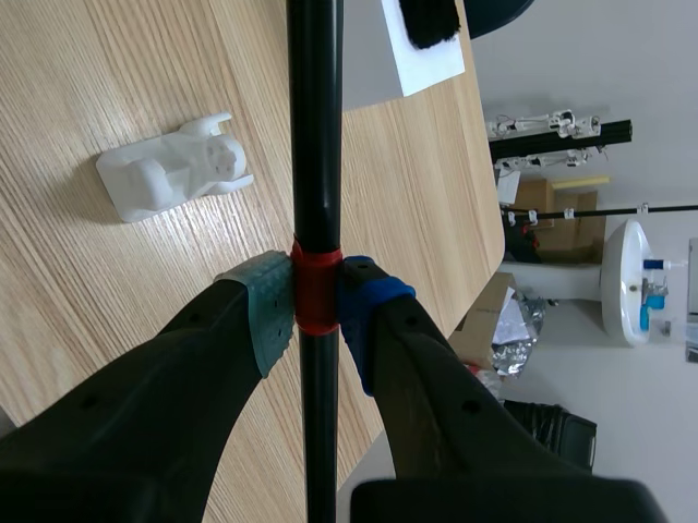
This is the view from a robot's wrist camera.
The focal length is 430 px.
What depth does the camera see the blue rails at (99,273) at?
This photo doesn't show any blue rails.
Tell me the distance from the viewpoint to the black rod at (316,163).
Roughly 10.6 cm from the viewpoint.
